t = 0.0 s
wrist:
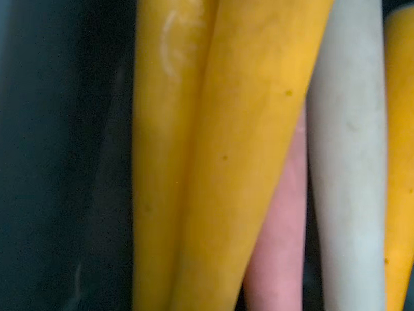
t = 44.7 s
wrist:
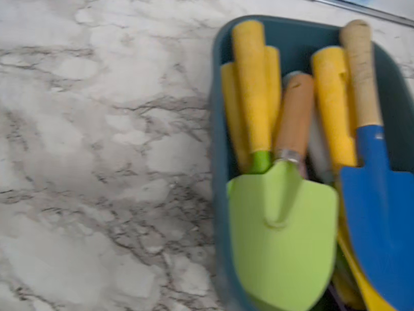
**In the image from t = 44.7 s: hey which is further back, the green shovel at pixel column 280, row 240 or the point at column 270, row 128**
the point at column 270, row 128

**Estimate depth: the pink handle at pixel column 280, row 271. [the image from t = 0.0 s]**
10.3 centimetres

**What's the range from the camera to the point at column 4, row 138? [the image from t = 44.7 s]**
26.2 centimetres

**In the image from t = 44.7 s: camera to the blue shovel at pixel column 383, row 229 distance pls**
24.8 centimetres

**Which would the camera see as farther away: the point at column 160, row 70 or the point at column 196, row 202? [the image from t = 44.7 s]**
the point at column 160, row 70

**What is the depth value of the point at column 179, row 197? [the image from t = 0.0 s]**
8.9 centimetres

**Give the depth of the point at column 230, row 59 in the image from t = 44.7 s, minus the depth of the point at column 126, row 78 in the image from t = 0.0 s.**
18.1 centimetres

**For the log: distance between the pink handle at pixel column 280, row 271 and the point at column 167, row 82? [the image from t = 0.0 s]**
6.1 centimetres

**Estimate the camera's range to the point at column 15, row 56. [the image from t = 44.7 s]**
30.3 centimetres

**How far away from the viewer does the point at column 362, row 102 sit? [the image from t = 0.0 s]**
10.6 centimetres

